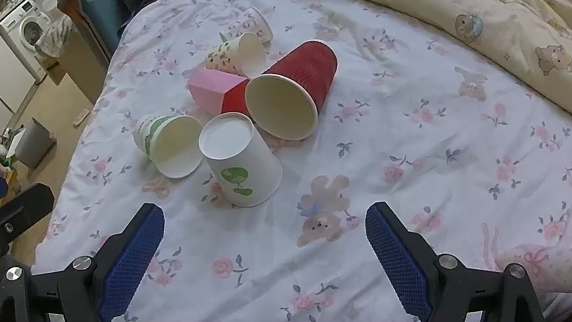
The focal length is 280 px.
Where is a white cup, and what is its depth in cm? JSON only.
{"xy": [239, 157], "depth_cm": 23.1}
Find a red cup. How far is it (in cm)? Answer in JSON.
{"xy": [284, 98], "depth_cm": 28.6}
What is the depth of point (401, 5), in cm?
40.6
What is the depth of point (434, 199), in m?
0.223
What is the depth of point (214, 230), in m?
0.268
